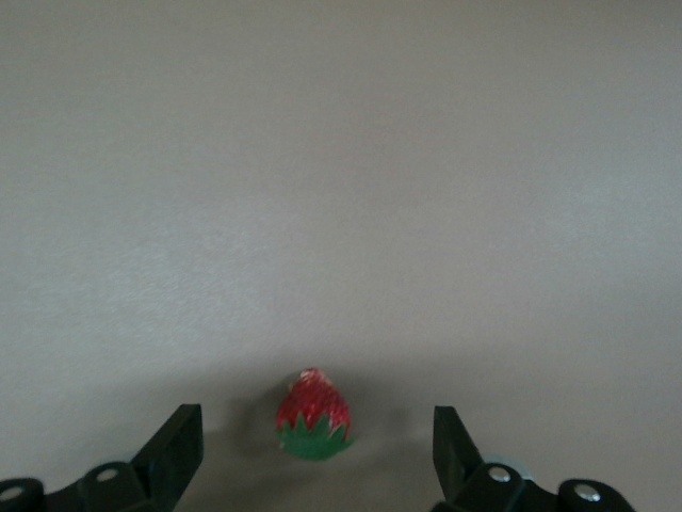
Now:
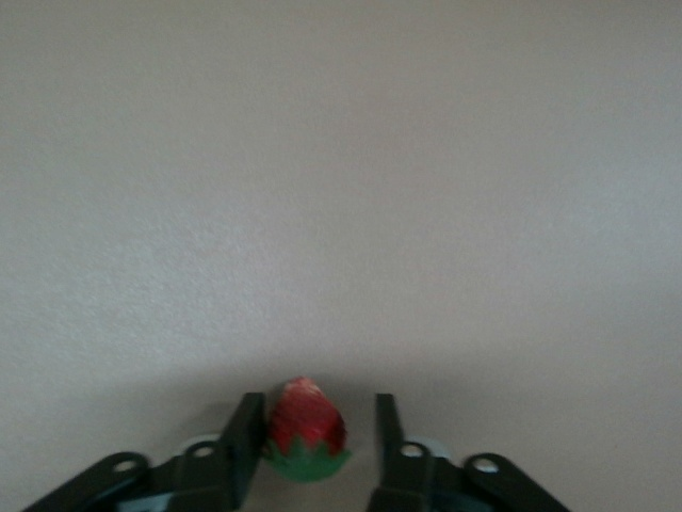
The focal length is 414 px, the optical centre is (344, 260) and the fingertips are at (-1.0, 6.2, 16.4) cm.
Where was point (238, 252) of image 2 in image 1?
[244, 254]
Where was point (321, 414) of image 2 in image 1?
[332, 400]
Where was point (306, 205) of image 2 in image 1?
[307, 211]
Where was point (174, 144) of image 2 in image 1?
[185, 155]
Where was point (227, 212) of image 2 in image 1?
[235, 218]
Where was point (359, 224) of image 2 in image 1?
[356, 228]
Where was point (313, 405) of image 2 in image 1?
[326, 392]
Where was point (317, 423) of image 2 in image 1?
[329, 407]
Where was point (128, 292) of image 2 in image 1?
[145, 291]
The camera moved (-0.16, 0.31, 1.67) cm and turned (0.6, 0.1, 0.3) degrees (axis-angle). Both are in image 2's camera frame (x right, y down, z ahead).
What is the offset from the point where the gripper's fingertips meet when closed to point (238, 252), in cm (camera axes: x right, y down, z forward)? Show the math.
Same point in image 1: (244, 254)
Lens distortion: small
Without the rotation = (244, 254) rotated by (-0.6, -0.1, -0.3) degrees = (243, 259)
Shift in y = 259 - 252 = 7 px, too small to triangulate
Depth ~ 17.4 cm
Right of the camera = (x - centre x) * depth / focal length = (238 - 344) * 17.4 / 414 = -4.5 cm
Down from the camera = (y - centre y) * depth / focal length = (252 - 260) * 17.4 / 414 = -0.3 cm
From the fingertips = (right, down, depth) - fingertips = (-4.5, -0.3, 17.4) - (-1.0, 6.2, 16.4) = (-3.5, -6.5, 1.0) cm
Between the fingers? no
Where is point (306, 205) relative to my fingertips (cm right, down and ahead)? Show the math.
Same point in image 1: (307, 211)
Lens distortion: small
Without the rotation = (307, 211) rotated by (-0.6, -0.1, -0.3) degrees = (306, 216)
Shift in y = 216 - 205 = 11 px
Pixels from centre = 216 - 260 = -44 px
Depth = (focal length * move down - pixels from centre * move ahead) / shift = (414 * 0.31 - (-44) * 1.67) / 11 = (128.34 - (-73.48)) / 11 = 201.82 / 11 = 18.3 cm
Right of the camera = (x - centre x) * depth / focal length = (306 - 344) * 18.3 / 414 = -1.7 cm
Down from the camera = (y - centre y) * depth / focal length = (205 - 260) * 18.3 / 414 = -2.4 cm
From the fingertips = (right, down, depth) - fingertips = (-1.7, -2.4, 18.3) - (-1.0, 6.2, 16.4) = (-0.7, -8.6, 1.9) cm
Between the fingers? no
